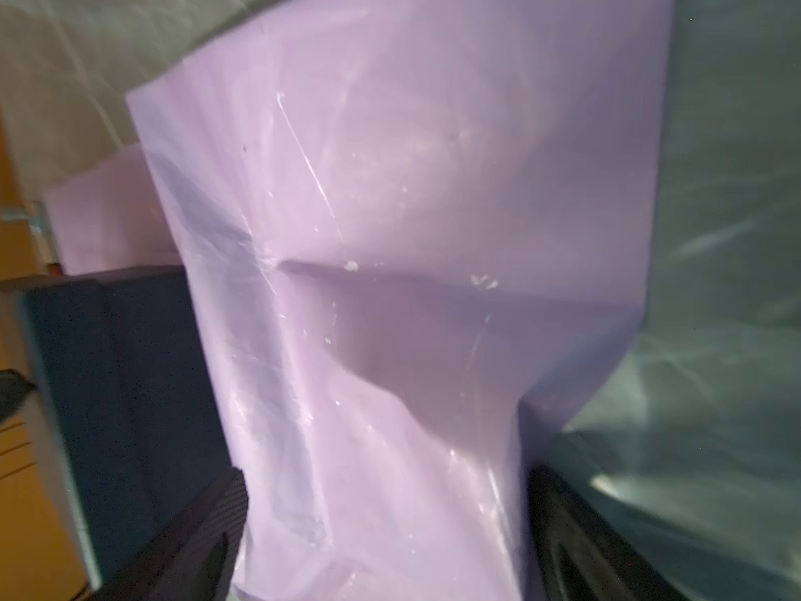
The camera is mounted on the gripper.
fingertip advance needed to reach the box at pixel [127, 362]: 0.067 metres
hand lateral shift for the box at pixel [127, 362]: left by 0.116 metres
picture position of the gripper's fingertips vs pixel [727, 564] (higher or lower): higher
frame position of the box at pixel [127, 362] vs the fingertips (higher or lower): higher
